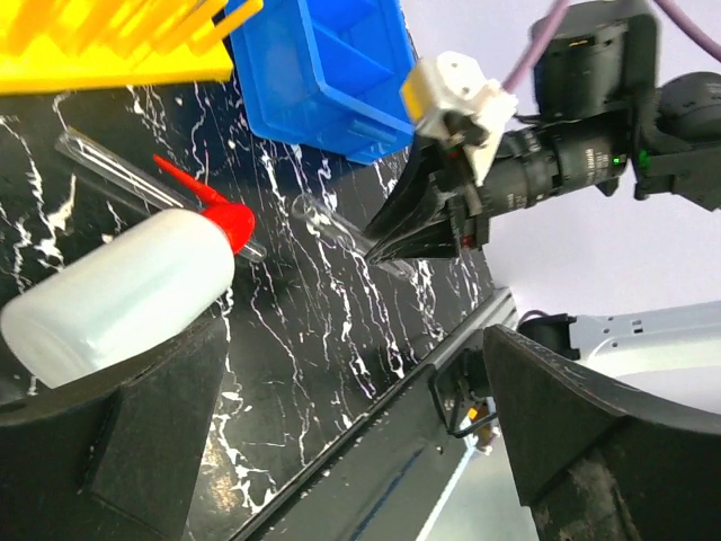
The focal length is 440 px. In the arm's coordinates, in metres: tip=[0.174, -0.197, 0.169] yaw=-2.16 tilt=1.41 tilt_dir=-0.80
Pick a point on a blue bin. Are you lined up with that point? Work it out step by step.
Blue bin: at (341, 107)
Spot straight below the gripper: (119, 384)
Offset right in the image ~ 0.080 m
Offset up in the image ~ 0.218 m
Image right, in the arm's axes = (cos(yaw), sin(yaw)) = (cos(-2.16), sin(-2.16)) = (-0.556, -0.831)
Image up, in the arm's axes = (-sin(yaw), cos(yaw)) = (0.831, -0.556)
Move = offset right * image right + offset up * image up = 0.080 * (-0.556, -0.831) + 0.218 * (0.831, -0.556) = (0.137, -0.188) m
Goal = tip + move = (0.174, -0.197) + (0.137, -0.188) = (0.311, -0.385) m
Length of the move = sqrt(0.137**2 + (-0.188)**2) = 0.233 m
Lined up (within 0.02 m)? 0.233 >= 0.02, so no
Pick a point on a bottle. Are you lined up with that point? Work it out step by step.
Bottle: at (126, 298)
Spot straight below the gripper: (119, 384)
Offset right in the image ~ -0.030 m
Offset up in the image ~ 0.028 m
Image right, in the arm's axes = (cos(yaw), sin(yaw)) = (cos(-2.16), sin(-2.16)) = (-0.556, -0.831)
Image up, in the arm's axes = (-sin(yaw), cos(yaw)) = (0.831, -0.556)
Move = offset right * image right + offset up * image up = -0.030 * (-0.556, -0.831) + 0.028 * (0.831, -0.556) = (0.040, 0.009) m
Goal = tip + move = (0.174, -0.197) + (0.040, 0.009) = (0.214, -0.188) m
Length of the move = sqrt(0.040**2 + 0.009**2) = 0.041 m
Lined up (within 0.02 m)? 0.041 >= 0.02, so no
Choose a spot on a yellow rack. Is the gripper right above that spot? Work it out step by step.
Yellow rack: at (61, 45)
Spot straight below the gripper: (119, 384)
Offset right in the image ~ -0.083 m
Offset up in the image ~ 0.169 m
Image right, in the arm's axes = (cos(yaw), sin(yaw)) = (cos(-2.16), sin(-2.16)) = (-0.556, -0.831)
Image up, in the arm's axes = (-sin(yaw), cos(yaw)) = (0.831, -0.556)
Move = offset right * image right + offset up * image up = -0.083 * (-0.556, -0.831) + 0.169 * (0.831, -0.556) = (0.187, -0.025) m
Goal = tip + move = (0.174, -0.197) + (0.187, -0.025) = (0.361, -0.222) m
Length of the move = sqrt(0.187**2 + (-0.025)**2) = 0.189 m
Lined up (within 0.02 m)? 0.189 >= 0.02, so no
